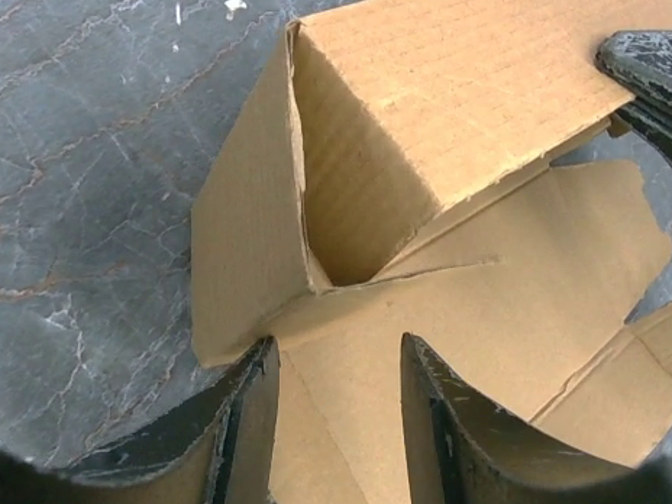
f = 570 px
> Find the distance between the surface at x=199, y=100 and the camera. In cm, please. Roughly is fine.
20 cm
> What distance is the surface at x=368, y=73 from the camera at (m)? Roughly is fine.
0.12 m
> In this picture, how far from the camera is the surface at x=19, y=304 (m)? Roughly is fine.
0.16 m
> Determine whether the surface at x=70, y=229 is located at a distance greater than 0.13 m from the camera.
yep
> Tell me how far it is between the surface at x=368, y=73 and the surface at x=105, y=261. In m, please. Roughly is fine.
0.10 m
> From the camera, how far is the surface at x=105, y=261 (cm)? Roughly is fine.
17 cm
